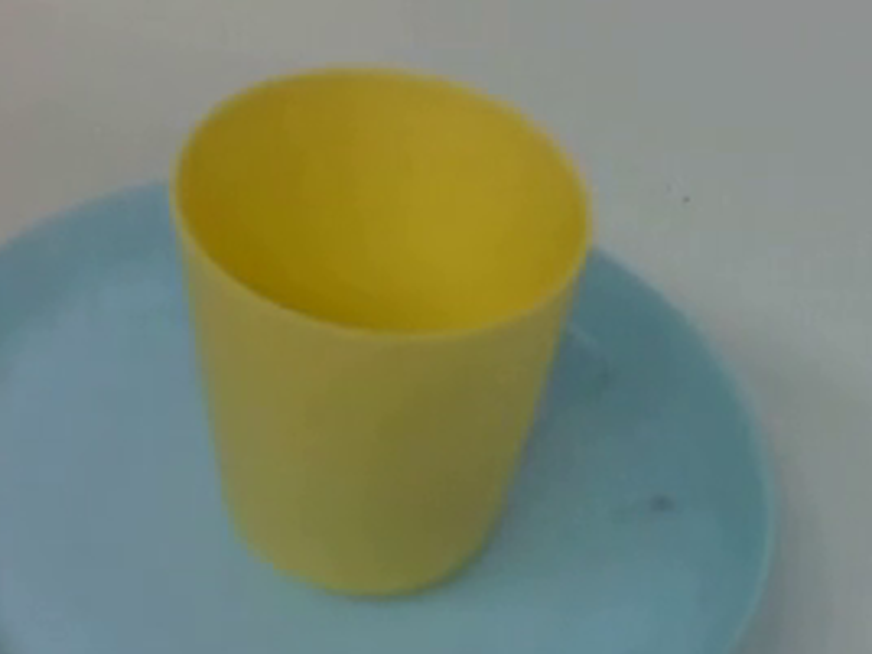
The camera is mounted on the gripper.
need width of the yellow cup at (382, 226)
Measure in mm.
70 mm or so.
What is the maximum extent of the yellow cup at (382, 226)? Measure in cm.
About 10.3 cm.
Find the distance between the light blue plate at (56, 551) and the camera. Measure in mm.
Depth: 404 mm.
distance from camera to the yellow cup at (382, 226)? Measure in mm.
About 395 mm.
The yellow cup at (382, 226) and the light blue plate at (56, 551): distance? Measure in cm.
It comes to 9.4 cm.
